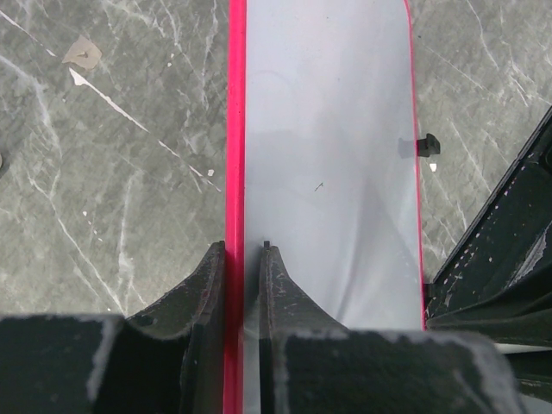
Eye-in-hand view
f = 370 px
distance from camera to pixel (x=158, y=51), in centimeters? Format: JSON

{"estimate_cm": 38.2}

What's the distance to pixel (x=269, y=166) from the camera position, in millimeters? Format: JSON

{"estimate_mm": 161}

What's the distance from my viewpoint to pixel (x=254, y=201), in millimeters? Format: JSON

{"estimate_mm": 150}

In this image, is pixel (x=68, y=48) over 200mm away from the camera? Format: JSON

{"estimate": true}

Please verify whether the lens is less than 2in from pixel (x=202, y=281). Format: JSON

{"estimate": false}

